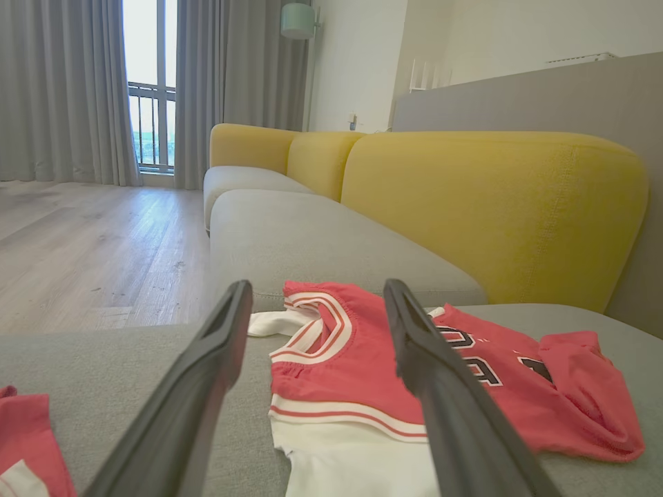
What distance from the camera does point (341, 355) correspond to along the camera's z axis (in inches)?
12.65

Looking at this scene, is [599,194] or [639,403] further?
[599,194]

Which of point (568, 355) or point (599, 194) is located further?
point (599, 194)

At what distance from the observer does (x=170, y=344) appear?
0.336 m

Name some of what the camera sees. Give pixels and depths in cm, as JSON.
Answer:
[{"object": "garment", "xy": [357, 387], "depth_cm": 27.8}]

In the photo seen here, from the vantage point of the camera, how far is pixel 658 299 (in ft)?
2.479

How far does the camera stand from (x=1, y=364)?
0.277 metres

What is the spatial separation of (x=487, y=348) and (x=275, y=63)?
11.840 ft

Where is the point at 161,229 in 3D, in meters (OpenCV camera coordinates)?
(-1.010, -0.113, 1.966)

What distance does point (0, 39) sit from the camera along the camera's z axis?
2.515 metres

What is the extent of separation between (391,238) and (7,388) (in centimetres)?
85.4

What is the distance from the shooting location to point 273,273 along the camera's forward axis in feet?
2.062

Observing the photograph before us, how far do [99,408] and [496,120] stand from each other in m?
1.371

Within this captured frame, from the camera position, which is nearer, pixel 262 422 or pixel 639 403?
pixel 262 422

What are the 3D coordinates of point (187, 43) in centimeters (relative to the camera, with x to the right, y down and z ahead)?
(-130.1, -186.1, 302.5)

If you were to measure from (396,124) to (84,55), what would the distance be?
9.226ft

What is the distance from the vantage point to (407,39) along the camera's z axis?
179.0cm

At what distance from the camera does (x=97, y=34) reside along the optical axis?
109.21 inches
